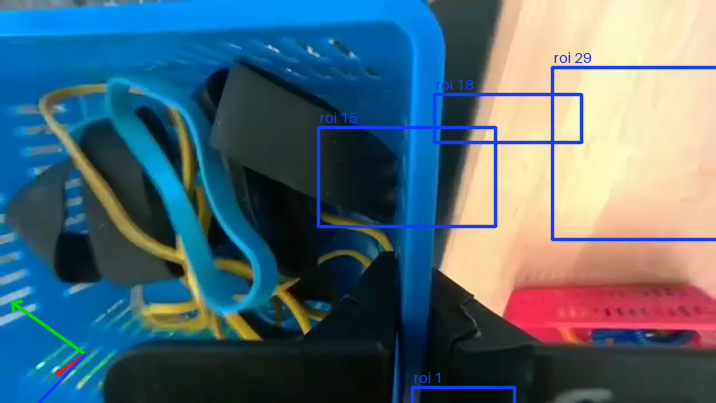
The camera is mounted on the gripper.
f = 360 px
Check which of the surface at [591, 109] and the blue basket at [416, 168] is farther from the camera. The surface at [591, 109] is further.
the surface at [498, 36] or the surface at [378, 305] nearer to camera The surface at [378, 305] is nearer the lens.
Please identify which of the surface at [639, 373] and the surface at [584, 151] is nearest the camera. Closer: the surface at [639, 373]
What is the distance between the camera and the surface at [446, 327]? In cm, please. I'd say 6.3 centimetres.
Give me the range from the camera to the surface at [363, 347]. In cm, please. 3.5 centimetres, roughly.
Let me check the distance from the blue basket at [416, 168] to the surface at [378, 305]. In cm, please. It comes to 2.7 centimetres.
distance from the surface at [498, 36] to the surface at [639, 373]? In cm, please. It comes to 24.3 centimetres.
